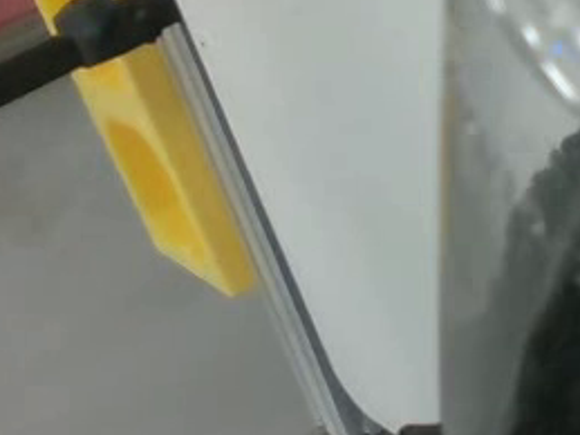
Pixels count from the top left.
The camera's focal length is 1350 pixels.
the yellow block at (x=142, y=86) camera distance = 34.8 in
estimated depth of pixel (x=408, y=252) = 24.1 in
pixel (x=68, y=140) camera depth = 63.1 in
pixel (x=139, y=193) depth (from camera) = 40.2 in
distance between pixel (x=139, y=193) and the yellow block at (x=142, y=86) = 6.0 in
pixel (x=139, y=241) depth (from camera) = 55.0 in
